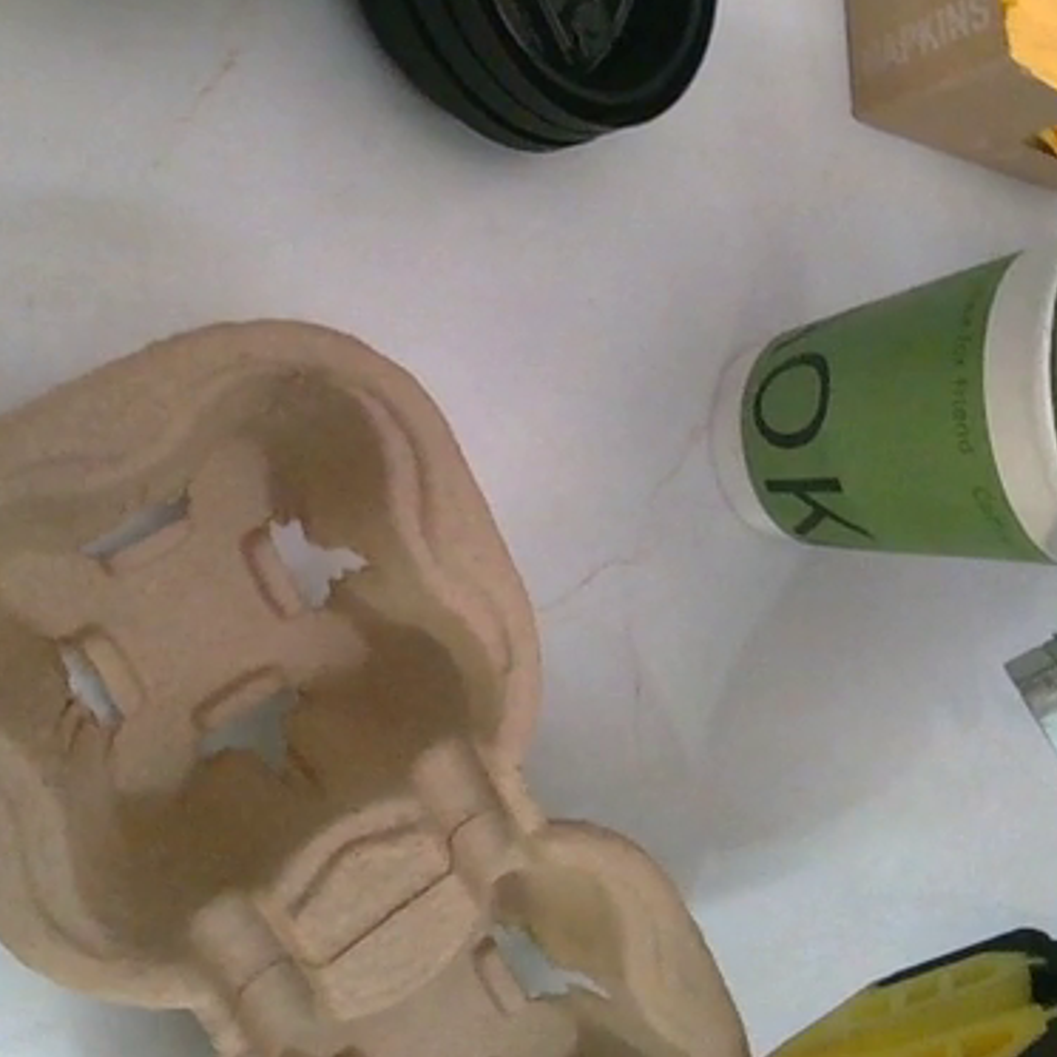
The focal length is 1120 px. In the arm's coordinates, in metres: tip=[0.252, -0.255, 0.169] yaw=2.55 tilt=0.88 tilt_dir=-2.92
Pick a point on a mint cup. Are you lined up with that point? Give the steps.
Mint cup: pixel (890, 424)
Going straight down, the gripper lands at: (77, 758)
Gap right in the picture ≈ 0.181 m
Gap up in the picture ≈ 0.070 m
Picture right, in the arm's axes = (cos(yaw), sin(yaw)) = (cos(2.55), sin(2.55)) = (-0.830, 0.558)
Picture up, in the arm's axes = (-sin(yaw), cos(yaw)) = (-0.558, -0.830)
Move = gap right · picture right + gap up · picture up = 0.181 · (-0.830, 0.558) + 0.070 · (-0.558, -0.830) = (-0.189, 0.043) m
Goal = tip + move = (0.252, -0.255) + (-0.189, 0.043) = (0.063, -0.212) m
Length of the move = √((-0.189)² + 0.043²) = 0.194 m
Lined up (within 0.02 m)? 0.194 ≥ 0.02, so no
